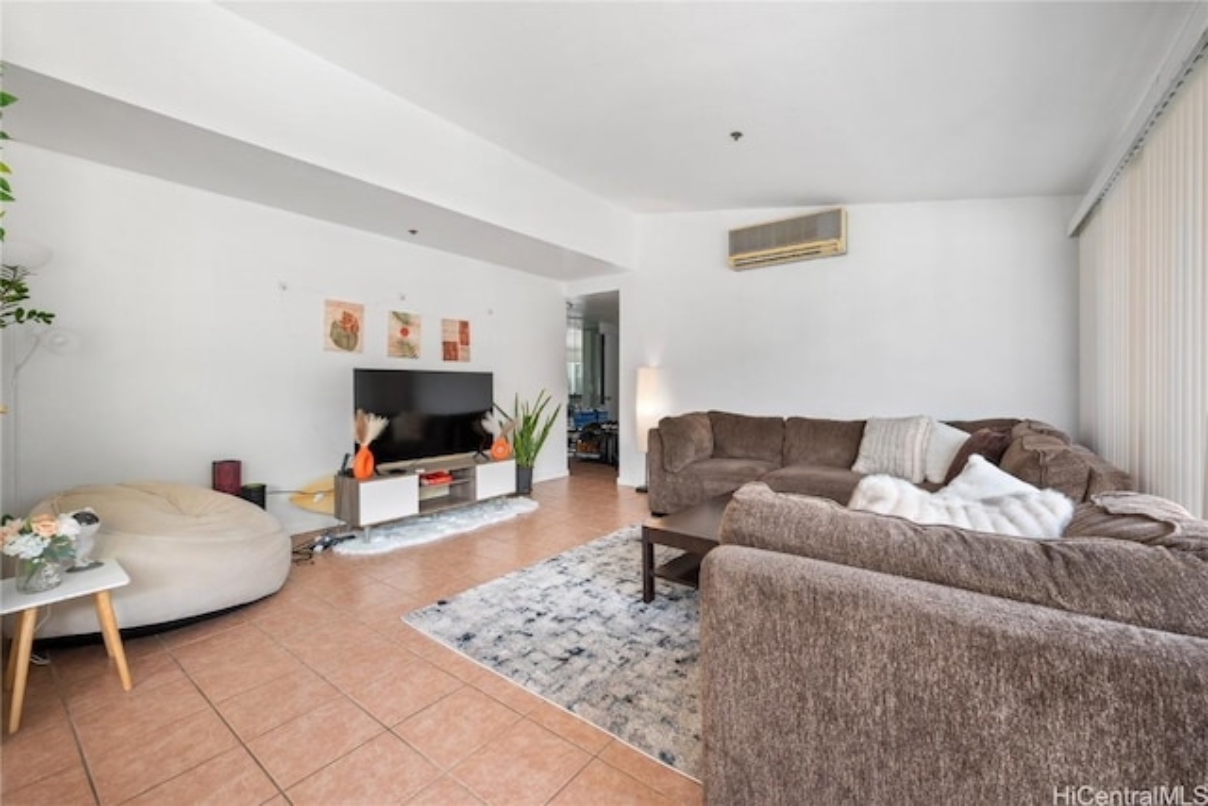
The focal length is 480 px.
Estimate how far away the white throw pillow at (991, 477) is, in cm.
188.6
